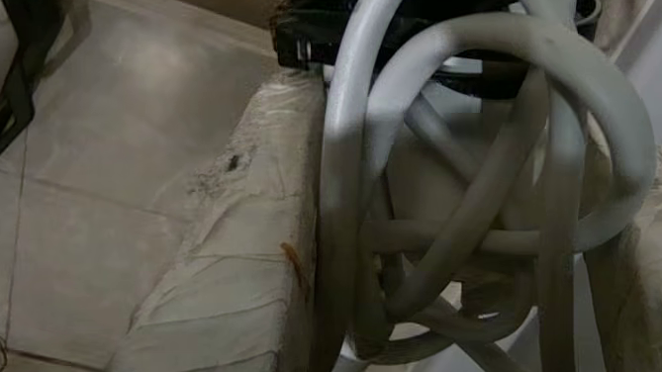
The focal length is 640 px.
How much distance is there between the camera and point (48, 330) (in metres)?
1.554

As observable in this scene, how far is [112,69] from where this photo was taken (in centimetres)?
113.8

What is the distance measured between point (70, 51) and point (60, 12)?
0.105 metres

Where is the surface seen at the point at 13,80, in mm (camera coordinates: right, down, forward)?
(-441, -150, 926)

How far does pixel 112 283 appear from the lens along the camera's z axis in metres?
1.453

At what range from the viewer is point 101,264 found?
4.661 feet

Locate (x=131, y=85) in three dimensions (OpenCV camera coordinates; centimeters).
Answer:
(-35.0, -18.1, 115.6)

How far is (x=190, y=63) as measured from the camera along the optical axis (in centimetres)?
112.5

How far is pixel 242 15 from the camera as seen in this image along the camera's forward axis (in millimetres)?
599

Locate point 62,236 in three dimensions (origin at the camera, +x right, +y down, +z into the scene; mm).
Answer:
(-541, 99, 1376)

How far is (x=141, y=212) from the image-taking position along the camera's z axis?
1.330 m

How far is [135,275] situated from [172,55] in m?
0.540

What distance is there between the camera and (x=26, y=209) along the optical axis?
133.3 cm

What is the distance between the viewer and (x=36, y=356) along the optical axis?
1.617m
